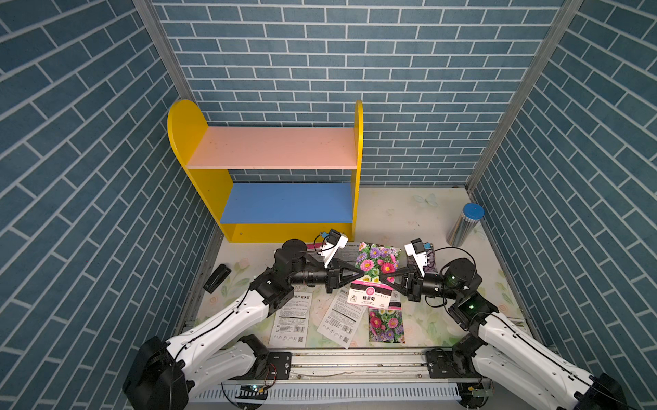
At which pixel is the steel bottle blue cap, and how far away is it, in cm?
(466, 221), 90.1 cm
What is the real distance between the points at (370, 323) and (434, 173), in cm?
76.3
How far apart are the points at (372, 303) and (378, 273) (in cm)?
8.4
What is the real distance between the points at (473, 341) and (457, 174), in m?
0.80
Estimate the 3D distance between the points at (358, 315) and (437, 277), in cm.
33.5
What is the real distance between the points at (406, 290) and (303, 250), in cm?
28.4
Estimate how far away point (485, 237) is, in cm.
106.3
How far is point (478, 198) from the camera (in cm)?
122.1
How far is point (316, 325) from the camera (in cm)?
83.0
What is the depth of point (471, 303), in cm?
59.9
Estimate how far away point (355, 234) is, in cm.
104.3
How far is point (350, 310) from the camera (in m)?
0.86
